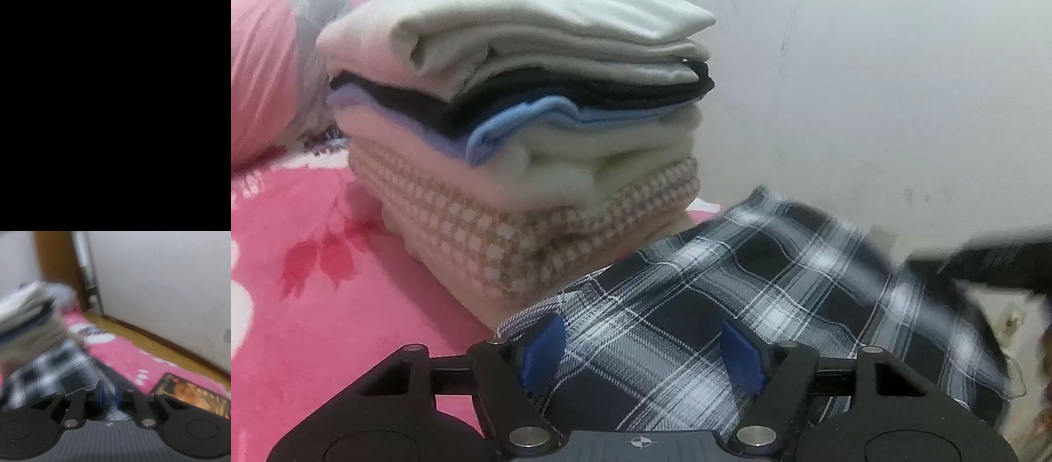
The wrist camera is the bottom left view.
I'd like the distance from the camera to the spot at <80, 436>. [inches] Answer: 1.8 in from the camera.
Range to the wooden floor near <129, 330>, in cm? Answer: Around 163.3 cm.
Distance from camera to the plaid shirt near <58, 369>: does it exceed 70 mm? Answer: Yes.
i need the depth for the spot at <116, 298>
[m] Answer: Looks like 1.608 m.
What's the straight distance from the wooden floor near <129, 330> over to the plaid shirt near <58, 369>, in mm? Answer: Somewhere around 1500 mm.
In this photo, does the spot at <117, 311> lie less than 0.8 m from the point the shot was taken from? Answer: No.
